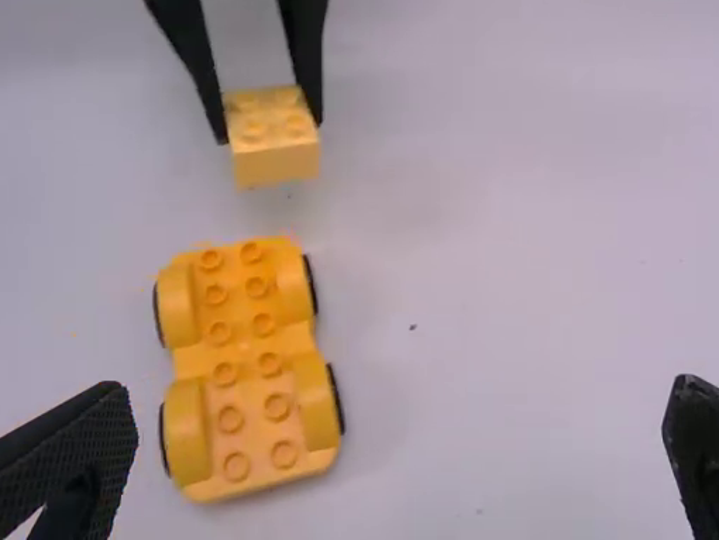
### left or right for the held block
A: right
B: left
B

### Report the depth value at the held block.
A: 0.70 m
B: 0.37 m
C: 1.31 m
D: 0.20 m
D

